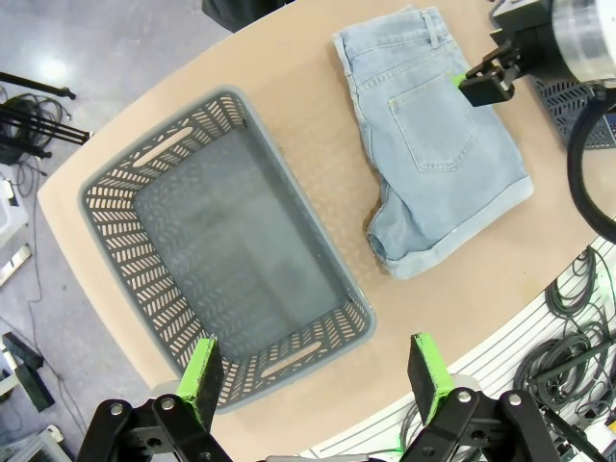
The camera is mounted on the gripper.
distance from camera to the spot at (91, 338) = 1372 millimeters
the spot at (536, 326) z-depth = 636 millimeters
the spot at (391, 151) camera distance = 428 millimeters
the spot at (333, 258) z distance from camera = 359 millimeters
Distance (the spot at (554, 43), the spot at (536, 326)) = 651 millimeters
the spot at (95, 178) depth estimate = 334 millimeters
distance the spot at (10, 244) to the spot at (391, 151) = 1874 millimeters
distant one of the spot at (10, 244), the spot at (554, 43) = The spot at (10, 244)
